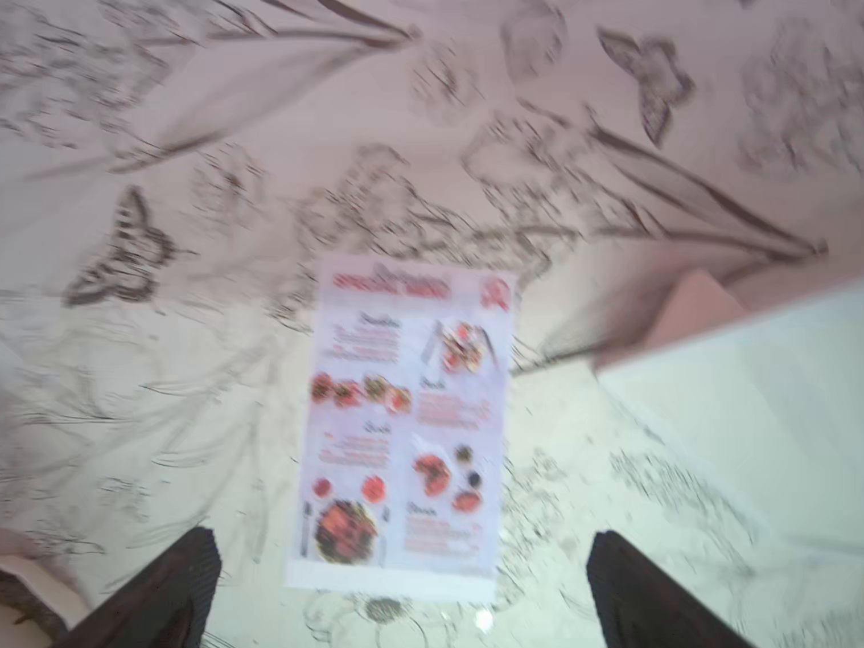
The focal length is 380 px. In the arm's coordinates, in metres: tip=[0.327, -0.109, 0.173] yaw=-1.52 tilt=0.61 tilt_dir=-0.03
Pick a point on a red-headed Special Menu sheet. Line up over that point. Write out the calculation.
Red-headed Special Menu sheet: pixel (405, 425)
Where the gripper would land: (395, 451)
Error right in the picture ≈ 0.007 m
Error up in the picture ≈ 0.016 m
Picture right, in the arm's axes = (cos(yaw), sin(yaw)) = (cos(-1.52), sin(-1.52)) = (0.051, -0.999)
Picture up, in the arm's axes = (-sin(yaw), cos(yaw)) = (0.999, 0.051)
Move = error right × picture right + error up × picture up = 0.007 × (0.051, -0.999) + 0.016 × (0.999, 0.051) = (0.016, -0.006) m
Goal = tip + move = (0.327, -0.109) + (0.016, -0.006) = (0.343, -0.115) m
Length of the move = √(0.016² + (-0.006)²) = 0.017 m
Lined up to begin with (within 0.02 m)? 0.017 < 0.02, so yes
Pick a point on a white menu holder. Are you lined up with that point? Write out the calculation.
White menu holder: pixel (823, 425)
Where the gripper would land: (395, 451)
Error right in the picture ≈ 0.203 m
Error up in the picture ≈ 0.021 m
Picture right, in the arm's axes = (cos(yaw), sin(yaw)) = (cos(-1.52), sin(-1.52)) = (0.051, -0.999)
Picture up, in the arm's axes = (-sin(yaw), cos(yaw)) = (0.999, 0.051)
Move = error right × picture right + error up × picture up = 0.203 × (0.051, -0.999) + 0.021 × (0.999, 0.051) = (0.031, -0.202) m
Goal = tip + move = (0.327, -0.109) + (0.031, -0.202) = (0.358, -0.311) m
Length of the move = √(0.031² + (-0.202)²) = 0.204 m
Lined up (within 0.02 m)? 0.204 ≥ 0.02, so no
